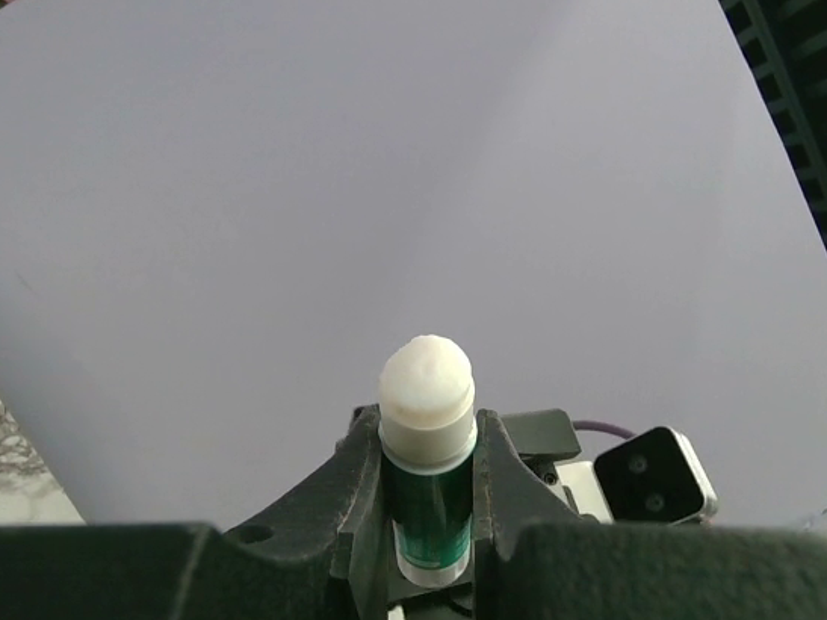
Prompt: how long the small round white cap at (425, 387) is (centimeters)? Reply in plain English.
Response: From one end to the other, the small round white cap at (425, 387) is roughly 2.5 cm.

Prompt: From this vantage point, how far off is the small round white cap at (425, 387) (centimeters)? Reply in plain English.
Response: Measured from the camera, the small round white cap at (425, 387) is 10.7 cm away.

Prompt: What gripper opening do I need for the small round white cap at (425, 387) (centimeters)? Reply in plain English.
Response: The small round white cap at (425, 387) is approximately 1.7 cm in width.

